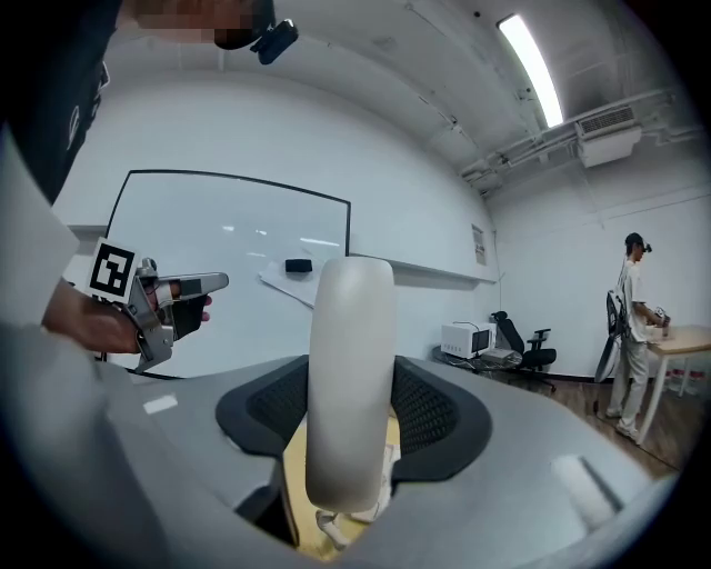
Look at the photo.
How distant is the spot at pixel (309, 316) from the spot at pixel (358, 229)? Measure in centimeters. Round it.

~64 centimeters

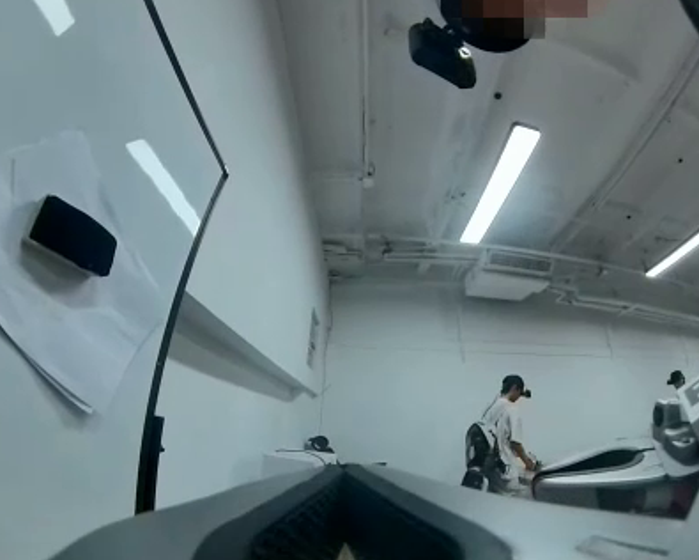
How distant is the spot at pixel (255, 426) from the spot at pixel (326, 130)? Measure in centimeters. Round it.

~222 centimeters

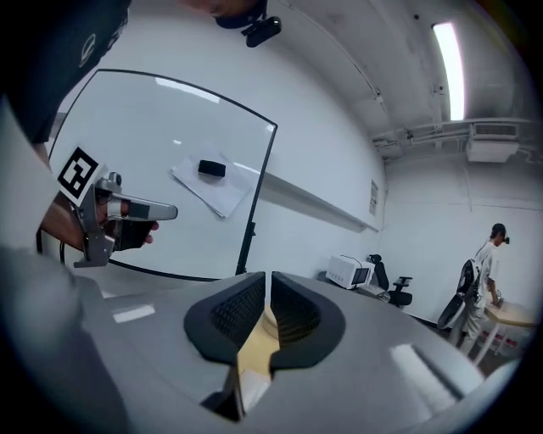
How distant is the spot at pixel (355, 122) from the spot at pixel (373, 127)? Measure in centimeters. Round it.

~50 centimeters

